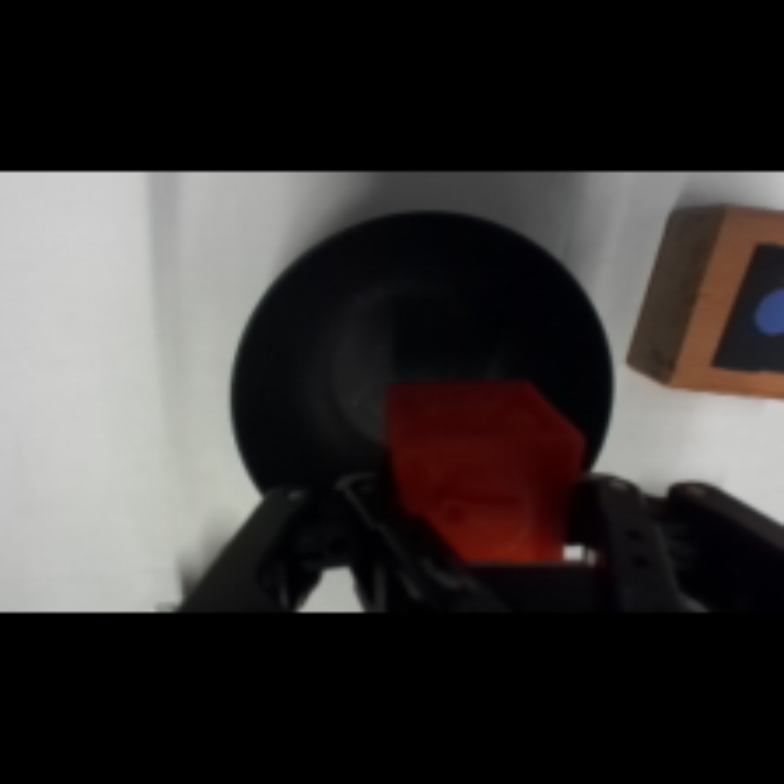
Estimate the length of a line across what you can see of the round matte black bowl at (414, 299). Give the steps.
Physical size ~ 15.9 cm
Opposite edges: (239, 363), (601, 329)
Size in the image = sqrt((601 - 239)**2 + (363 - 329)**2) = 364 px
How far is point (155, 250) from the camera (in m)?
0.227
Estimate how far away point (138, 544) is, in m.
0.284
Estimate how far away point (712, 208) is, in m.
0.203
